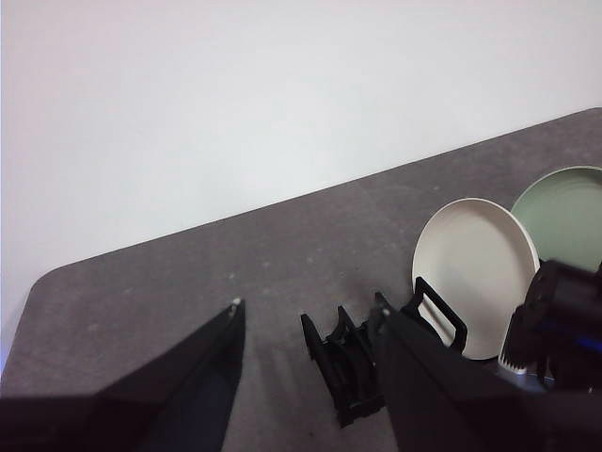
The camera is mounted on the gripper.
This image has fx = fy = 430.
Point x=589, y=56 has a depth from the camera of 99.3 cm.
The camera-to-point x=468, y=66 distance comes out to 91.5 cm.
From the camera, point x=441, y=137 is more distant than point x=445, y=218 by 40.6 cm.
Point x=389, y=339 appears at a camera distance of 10.9 cm.
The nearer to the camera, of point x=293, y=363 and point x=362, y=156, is point x=293, y=363.
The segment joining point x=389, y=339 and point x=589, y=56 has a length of 116.7 cm.
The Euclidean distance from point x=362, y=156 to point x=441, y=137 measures 19.6 cm.
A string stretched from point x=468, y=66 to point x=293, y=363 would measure 72.1 cm.
